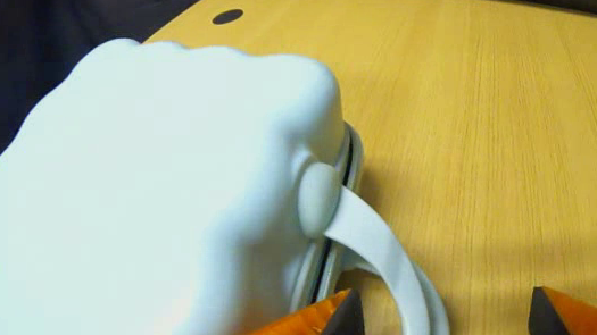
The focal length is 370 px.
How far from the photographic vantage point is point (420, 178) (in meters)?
0.259

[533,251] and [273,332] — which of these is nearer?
[273,332]

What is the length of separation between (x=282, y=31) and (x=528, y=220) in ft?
1.274

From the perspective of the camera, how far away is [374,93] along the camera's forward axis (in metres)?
0.330

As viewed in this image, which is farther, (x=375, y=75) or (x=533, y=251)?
(x=375, y=75)

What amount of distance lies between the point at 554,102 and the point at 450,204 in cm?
16.6

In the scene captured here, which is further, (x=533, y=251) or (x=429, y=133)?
(x=429, y=133)

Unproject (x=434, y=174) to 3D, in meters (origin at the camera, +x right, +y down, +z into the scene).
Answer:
(0.102, 0.006, 0.259)

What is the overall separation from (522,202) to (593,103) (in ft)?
0.527

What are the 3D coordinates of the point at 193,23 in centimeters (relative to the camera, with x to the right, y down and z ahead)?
(-19.3, -25.4, 54.6)

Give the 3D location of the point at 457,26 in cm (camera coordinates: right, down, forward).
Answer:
(18.2, -19.9, 38.3)

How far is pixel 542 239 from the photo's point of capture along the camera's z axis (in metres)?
0.199

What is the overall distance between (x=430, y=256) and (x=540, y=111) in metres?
0.188

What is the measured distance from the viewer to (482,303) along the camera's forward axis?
0.613ft

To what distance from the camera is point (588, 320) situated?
8.5 cm

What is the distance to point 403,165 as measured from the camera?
27.1 centimetres

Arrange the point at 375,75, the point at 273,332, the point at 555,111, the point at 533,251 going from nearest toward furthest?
the point at 273,332 → the point at 533,251 → the point at 555,111 → the point at 375,75

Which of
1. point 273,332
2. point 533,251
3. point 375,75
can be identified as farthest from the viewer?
point 375,75

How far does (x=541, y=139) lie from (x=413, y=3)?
0.303 m

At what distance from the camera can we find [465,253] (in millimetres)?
212

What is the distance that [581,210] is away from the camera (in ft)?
0.656

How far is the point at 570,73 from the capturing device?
0.292 m

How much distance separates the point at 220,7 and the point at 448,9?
375mm
